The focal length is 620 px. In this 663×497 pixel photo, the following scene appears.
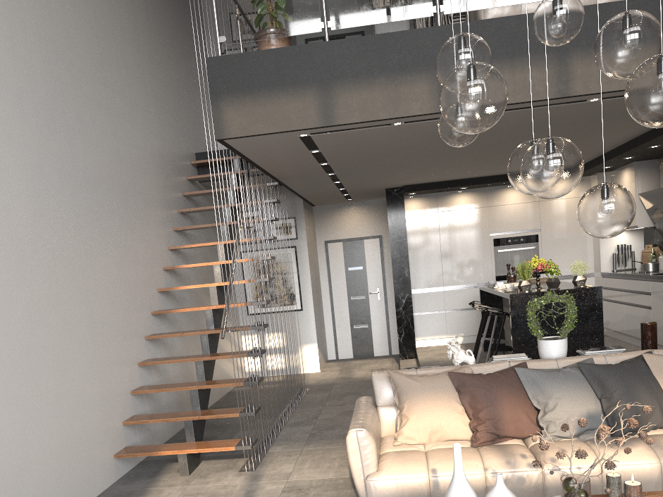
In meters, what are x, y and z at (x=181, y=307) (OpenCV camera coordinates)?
(-1.72, 0.67, 7.07)

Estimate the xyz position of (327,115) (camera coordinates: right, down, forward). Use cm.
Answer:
(-3, -98, 484)

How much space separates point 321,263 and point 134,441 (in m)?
5.72

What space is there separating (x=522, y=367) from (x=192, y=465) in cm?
281

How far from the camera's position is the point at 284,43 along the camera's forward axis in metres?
5.25

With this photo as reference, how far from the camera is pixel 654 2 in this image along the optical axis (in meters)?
4.63

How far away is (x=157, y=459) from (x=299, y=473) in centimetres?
157

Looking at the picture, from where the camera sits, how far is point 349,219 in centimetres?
1063

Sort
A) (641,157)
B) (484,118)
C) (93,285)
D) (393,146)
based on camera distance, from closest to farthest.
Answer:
(484,118) → (93,285) → (393,146) → (641,157)

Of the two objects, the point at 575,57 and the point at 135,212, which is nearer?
the point at 575,57

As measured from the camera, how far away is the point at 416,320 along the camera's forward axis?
9.42m

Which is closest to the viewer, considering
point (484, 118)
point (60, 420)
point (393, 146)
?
point (484, 118)

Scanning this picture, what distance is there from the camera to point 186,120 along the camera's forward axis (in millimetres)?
8200

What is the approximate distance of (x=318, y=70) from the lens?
4854mm

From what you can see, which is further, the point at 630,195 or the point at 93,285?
the point at 93,285

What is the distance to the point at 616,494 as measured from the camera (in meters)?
2.72

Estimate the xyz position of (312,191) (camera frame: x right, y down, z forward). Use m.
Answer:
(-0.26, -0.76, 8.64)

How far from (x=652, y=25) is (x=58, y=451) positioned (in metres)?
4.21

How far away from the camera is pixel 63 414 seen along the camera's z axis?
4.34 meters

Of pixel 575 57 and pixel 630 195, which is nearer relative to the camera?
pixel 630 195

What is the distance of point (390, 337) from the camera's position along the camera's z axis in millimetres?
10521

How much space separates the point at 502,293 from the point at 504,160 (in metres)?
1.80

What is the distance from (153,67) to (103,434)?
4.22 meters
